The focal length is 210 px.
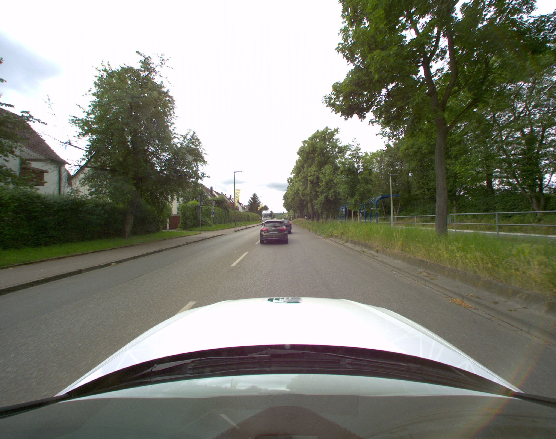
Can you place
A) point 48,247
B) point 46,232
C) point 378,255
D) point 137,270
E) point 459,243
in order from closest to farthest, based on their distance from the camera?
1. point 459,243
2. point 137,270
3. point 378,255
4. point 48,247
5. point 46,232

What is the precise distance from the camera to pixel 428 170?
1010 inches

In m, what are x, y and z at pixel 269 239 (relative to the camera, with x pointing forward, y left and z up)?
(12.43, 0.72, -1.23)

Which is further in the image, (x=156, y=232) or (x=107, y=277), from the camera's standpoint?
(x=156, y=232)

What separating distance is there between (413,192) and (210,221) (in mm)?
30327

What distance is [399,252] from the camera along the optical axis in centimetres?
694

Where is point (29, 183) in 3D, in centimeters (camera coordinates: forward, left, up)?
(1125, 1367, 186)

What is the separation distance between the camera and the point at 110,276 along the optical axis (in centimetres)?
614

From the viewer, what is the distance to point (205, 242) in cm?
1499

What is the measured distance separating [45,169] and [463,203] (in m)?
43.0

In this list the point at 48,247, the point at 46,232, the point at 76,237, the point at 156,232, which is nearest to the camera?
the point at 48,247

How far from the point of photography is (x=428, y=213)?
93.9 feet

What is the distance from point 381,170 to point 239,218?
34605 millimetres

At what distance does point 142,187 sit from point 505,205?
30411 mm

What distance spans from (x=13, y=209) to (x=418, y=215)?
67.7 feet

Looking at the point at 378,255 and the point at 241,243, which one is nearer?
the point at 378,255

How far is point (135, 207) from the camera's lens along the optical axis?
1504cm

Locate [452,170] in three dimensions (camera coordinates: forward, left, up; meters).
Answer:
(22.50, -18.46, 5.15)

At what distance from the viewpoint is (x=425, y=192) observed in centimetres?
2646

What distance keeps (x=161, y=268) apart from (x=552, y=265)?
9159 millimetres

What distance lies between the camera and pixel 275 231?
12.5 meters

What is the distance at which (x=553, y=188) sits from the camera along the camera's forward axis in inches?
631

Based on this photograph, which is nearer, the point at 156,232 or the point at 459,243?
the point at 459,243
